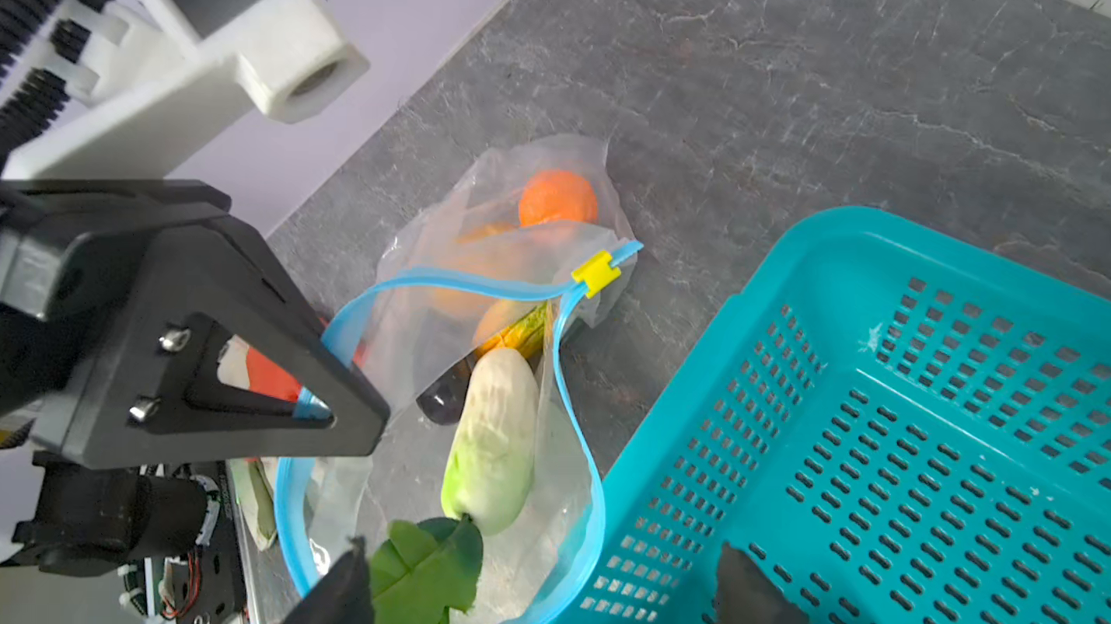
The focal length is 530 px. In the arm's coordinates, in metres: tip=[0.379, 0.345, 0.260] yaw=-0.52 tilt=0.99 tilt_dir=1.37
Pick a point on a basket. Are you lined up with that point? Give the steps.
Basket: at (986, 462)
Going straight down, the gripper lands at: (728, 559)
Error right in the picture: about 0.131 m
Error up in the picture: about 0.041 m
Picture right, in the arm's axes = (cos(yaw), sin(yaw)) = (cos(-0.52), sin(-0.52)) = (0.868, -0.497)
Picture up, in the arm's axes = (-sin(yaw), cos(yaw)) = (0.497, 0.868)
Move = error right * picture right + error up * picture up = 0.131 * (0.868, -0.497) + 0.041 * (0.497, 0.868) = (0.134, -0.030) m
Target = tip + move = (0.379, 0.345) + (0.134, -0.030) = (0.513, 0.315) m
Distance to move = sqrt(0.134^2 + (-0.030)^2) = 0.137 m
Lined up (within 0.02 m)? 0.137 >= 0.02, so no
